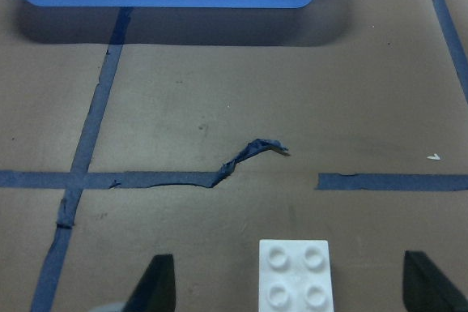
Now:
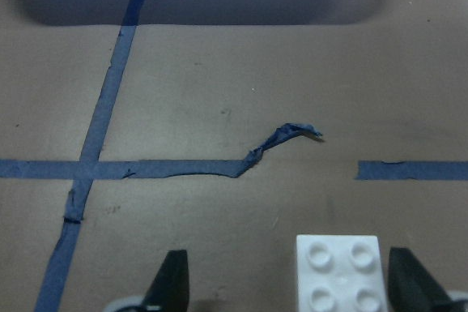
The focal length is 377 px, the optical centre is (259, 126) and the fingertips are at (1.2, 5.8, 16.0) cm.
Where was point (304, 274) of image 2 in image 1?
[264, 273]
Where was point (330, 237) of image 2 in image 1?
[288, 242]
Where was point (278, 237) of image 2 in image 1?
[246, 240]
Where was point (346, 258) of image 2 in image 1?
[300, 259]
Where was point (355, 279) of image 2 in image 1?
[306, 278]
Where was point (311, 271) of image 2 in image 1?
[270, 271]
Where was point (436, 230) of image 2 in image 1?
[382, 235]
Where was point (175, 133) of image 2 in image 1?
[157, 147]
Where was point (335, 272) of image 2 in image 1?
[291, 271]
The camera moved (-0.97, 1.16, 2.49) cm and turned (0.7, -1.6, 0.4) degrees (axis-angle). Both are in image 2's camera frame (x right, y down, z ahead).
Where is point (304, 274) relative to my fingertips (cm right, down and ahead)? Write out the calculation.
Match in image 1: (264, 273)
Lens distortion: small
With the camera's turn undone = (264, 273) rotated by (-0.7, 1.6, -0.4) degrees = (276, 278)
Disparity in x = 276 - 304 = -28 px
Pixels from centre = 276 - 259 = 17 px
Depth = (focal length * move right - pixels from centre * move ahead) / disparity = (377 * (-0.97) - 17 * 2.49) / (-28) = (-365.69 - 42.33) / (-28) = -408.02 / (-28) = 14.6 cm
Right of the camera = (x - centre x) * depth / focal length = (304 - 259) * 14.6 / 377 = 1.7 cm
Down from the camera = (y - centre y) * depth / focal length = (274 - 126) * 14.6 / 377 = 5.7 cm
From the fingertips = (right, down, depth) - fingertips = (1.7, 5.7, 14.6) - (1.2, 5.8, 16.0) = (0.5, -0.1, -1.4) cm
Would closing now pinch that exact spot? yes
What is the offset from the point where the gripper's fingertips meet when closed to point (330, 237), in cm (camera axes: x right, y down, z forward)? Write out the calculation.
Match in image 1: (288, 242)
Lens distortion: small
With the camera's turn undone = (288, 242) rotated by (-0.7, 1.6, -0.4) degrees = (300, 247)
Disparity in x = 300 - 330 = -30 px
Pixels from centre = 300 - 259 = 41 px
Depth = (focal length * move right - pixels from centre * move ahead) / disparity = (377 * (-0.97) - 41 * 2.49) / (-30) = (-365.69 - 102.09) / (-30) = -467.78 / (-30) = 15.6 cm
Right of the camera = (x - centre x) * depth / focal length = (330 - 259) * 15.6 / 377 = 2.9 cm
Down from the camera = (y - centre y) * depth / focal length = (237 - 126) * 15.6 / 377 = 4.6 cm
From the fingertips = (right, down, depth) - fingertips = (2.9, 4.6, 15.6) - (1.2, 5.8, 16.0) = (1.7, -1.2, -0.4) cm
Would closing now pinch that exact spot? maybe
